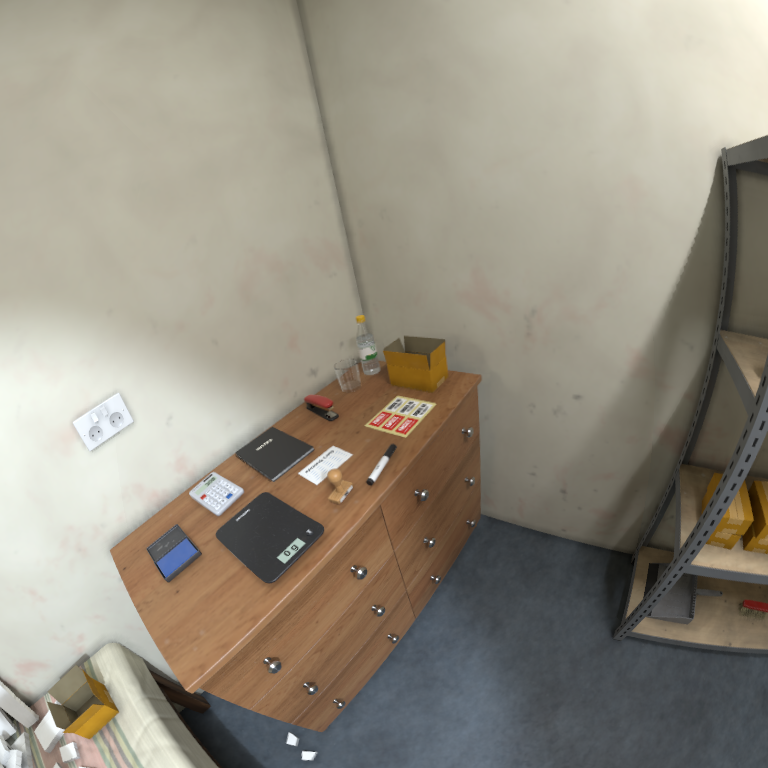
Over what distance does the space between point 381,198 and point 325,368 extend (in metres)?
0.634

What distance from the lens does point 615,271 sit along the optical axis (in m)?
0.741

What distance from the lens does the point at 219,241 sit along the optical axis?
824mm

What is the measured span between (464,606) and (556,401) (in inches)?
33.89

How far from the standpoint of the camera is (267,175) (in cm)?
89.1

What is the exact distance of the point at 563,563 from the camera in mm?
1181

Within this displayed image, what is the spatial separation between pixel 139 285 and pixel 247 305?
1.095 feet

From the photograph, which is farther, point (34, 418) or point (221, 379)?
point (221, 379)

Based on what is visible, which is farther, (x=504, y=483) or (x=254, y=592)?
(x=504, y=483)

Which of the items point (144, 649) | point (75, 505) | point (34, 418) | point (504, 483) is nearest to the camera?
point (34, 418)

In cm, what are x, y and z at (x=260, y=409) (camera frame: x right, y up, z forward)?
(-38.8, -8.0, 103.5)

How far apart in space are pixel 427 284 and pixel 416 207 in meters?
0.263

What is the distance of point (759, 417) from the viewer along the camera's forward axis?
0.341m

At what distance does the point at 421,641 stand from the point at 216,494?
0.926m

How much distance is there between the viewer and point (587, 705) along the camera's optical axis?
0.637 metres

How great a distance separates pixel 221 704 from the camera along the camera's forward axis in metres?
0.816

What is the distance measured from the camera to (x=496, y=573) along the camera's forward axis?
4.052ft

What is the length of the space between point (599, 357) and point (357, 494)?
782 millimetres

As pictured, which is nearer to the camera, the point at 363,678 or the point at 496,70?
the point at 496,70

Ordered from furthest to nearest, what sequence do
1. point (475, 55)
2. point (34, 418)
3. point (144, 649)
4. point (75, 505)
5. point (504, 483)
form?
point (504, 483) → point (144, 649) → point (475, 55) → point (75, 505) → point (34, 418)

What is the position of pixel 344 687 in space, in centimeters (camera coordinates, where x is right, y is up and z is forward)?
(-12.0, -92.1, 75.6)

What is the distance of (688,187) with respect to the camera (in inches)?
19.86

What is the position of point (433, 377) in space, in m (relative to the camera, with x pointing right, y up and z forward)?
(0.151, 0.020, 1.045)
